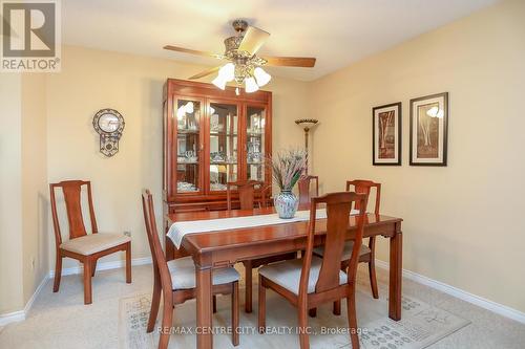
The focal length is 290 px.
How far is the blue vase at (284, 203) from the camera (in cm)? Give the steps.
Edge pixels: (286, 190), (286, 219)
Physical span ≈ 22.5 cm
Span in the image = 219 − 190 = 29 px
Depth = focal length × physical span / span in the image = 290 × 22.5 / 29 = 225.0 cm
